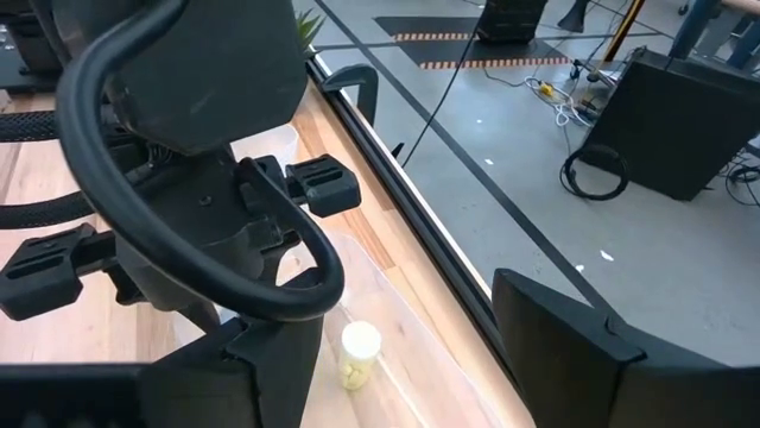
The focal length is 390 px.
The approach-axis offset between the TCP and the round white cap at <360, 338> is 5 in.
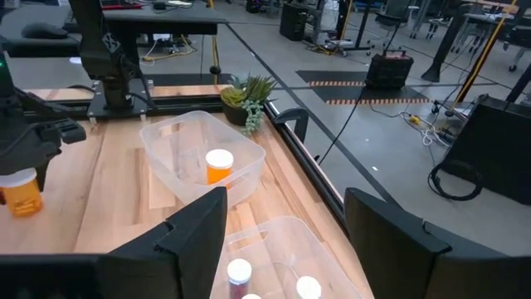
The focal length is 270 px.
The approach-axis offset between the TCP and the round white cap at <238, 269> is 5 in.
